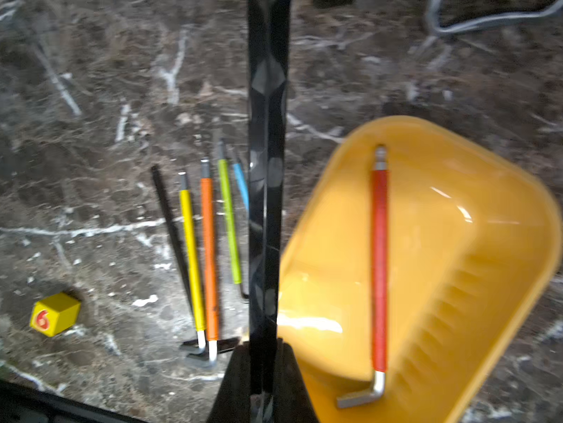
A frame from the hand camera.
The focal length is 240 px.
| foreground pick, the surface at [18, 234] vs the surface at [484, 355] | the surface at [484, 355] |
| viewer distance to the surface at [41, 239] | 10.4 inches |
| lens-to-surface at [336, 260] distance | 9.5 inches |
